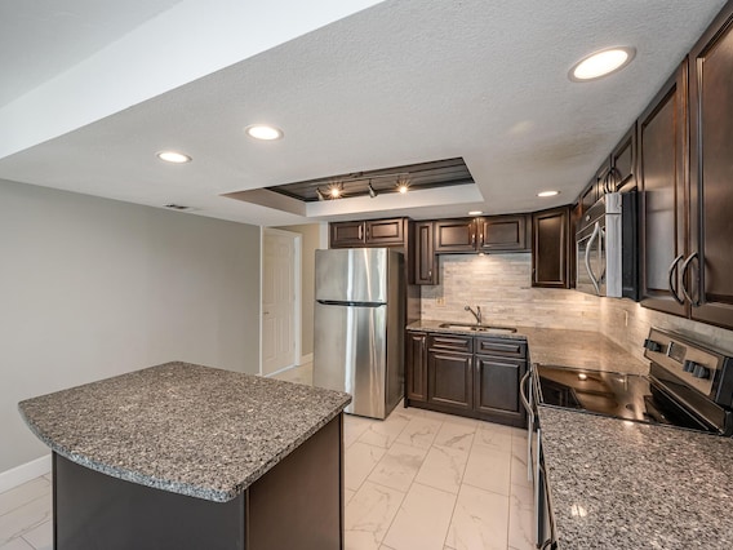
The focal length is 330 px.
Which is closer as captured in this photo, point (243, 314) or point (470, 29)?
point (470, 29)

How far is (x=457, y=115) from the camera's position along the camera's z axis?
136 centimetres

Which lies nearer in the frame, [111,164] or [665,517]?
[665,517]

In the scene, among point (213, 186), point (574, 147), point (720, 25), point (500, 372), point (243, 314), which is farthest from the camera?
point (243, 314)

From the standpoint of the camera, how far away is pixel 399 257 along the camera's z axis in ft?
12.2

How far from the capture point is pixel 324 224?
406 centimetres

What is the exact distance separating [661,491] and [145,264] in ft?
12.0

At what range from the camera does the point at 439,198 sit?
308cm

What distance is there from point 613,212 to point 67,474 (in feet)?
8.32

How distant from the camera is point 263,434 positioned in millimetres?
1200

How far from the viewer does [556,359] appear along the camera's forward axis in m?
2.38

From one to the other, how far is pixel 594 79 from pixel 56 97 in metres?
2.20

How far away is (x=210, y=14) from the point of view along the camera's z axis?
1033 mm

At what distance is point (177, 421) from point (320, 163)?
1467mm

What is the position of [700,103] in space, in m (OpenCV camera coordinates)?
(0.91, -0.47, 0.97)

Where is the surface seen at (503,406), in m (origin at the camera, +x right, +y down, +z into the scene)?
(1.31, 1.26, 3.31)

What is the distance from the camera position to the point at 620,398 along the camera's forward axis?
5.54 ft

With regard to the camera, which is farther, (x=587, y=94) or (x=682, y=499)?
(x=587, y=94)

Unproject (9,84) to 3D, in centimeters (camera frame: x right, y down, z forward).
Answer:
(-170, -90, 149)

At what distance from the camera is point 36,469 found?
92.4 inches

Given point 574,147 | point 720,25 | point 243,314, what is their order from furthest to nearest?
point 243,314
point 574,147
point 720,25

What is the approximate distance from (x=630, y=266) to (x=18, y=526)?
3548 millimetres

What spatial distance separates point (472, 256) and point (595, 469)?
307cm
